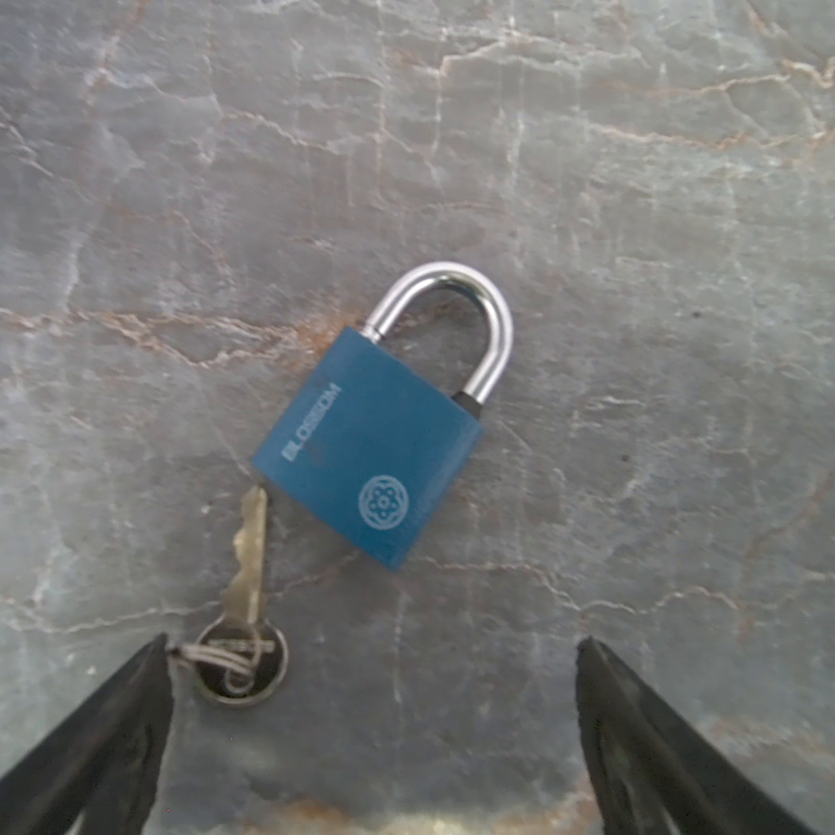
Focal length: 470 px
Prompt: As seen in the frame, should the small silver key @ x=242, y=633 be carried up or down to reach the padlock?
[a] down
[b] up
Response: b

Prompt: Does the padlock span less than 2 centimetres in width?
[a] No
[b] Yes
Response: a

